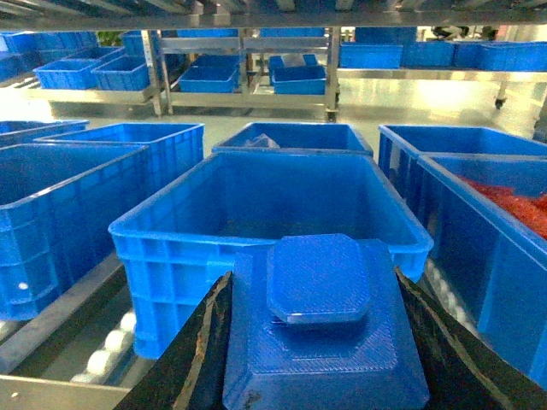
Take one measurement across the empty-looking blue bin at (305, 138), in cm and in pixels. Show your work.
True span ≈ 34.5 cm
Endpoints: (232, 136), (364, 140)
Span in pixels = √((364 − 232)² + (140 − 136)²) = 132 px
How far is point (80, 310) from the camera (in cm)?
47.8
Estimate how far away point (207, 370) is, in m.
0.061
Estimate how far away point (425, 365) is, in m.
0.069
